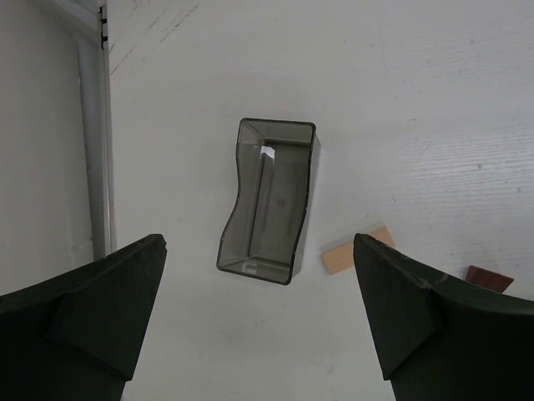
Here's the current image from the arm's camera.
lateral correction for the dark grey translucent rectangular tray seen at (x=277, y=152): right
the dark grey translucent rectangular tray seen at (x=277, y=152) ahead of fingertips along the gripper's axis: 213 mm
